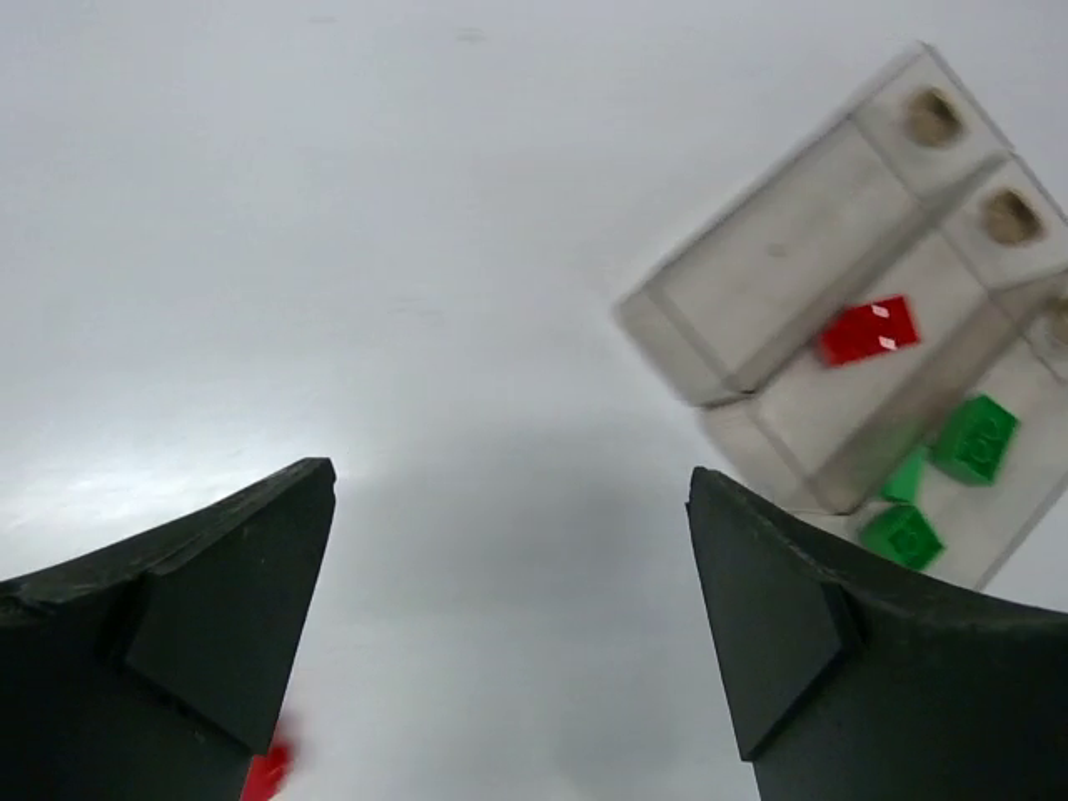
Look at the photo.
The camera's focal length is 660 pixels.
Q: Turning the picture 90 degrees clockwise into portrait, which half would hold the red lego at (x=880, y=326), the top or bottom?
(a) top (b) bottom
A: (b)
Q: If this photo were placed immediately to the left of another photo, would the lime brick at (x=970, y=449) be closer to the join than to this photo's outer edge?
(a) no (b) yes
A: (b)
